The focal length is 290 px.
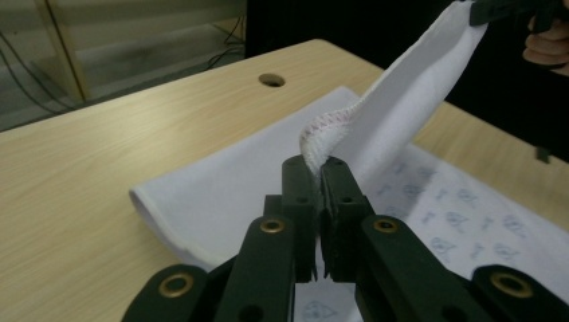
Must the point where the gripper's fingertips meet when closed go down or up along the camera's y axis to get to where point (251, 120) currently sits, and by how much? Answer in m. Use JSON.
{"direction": "up", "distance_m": 0.070}

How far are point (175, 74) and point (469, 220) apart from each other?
1.77 metres

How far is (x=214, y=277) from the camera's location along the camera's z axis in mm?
61

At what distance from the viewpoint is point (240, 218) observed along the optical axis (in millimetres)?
318

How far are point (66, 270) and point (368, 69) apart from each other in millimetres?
608

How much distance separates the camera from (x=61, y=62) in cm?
127.5

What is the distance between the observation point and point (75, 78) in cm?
135.2

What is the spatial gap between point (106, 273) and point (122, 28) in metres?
1.52

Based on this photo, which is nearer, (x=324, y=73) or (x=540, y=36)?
(x=540, y=36)

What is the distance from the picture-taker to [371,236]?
6.5 centimetres

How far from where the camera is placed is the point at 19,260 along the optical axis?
0.25m

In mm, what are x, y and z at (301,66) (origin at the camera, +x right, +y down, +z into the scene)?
(34, -193, 594)

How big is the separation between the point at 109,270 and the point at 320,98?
396mm

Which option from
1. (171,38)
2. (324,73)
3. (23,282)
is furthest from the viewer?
(171,38)

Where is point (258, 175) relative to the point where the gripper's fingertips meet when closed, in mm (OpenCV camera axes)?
(-43, 10, 252)

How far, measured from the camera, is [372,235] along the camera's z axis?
0.214ft

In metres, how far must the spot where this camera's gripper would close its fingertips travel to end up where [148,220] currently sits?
0.24

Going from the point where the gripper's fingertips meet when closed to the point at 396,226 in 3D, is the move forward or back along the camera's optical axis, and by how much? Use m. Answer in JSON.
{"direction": "back", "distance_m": 0.045}

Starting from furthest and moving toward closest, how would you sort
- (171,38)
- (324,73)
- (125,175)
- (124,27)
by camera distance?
(171,38)
(124,27)
(324,73)
(125,175)

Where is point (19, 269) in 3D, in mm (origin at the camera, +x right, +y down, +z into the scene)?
(-227, 92, 248)

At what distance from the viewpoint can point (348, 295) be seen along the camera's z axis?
27.7cm

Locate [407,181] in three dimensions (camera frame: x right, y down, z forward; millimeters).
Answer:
(168, 28, 398)

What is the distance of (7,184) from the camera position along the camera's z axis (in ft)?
0.99

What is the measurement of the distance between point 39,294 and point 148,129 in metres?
0.22

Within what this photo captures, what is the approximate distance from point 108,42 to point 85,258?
1.47 metres

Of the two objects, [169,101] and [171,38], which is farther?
[171,38]

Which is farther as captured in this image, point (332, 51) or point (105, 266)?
point (332, 51)
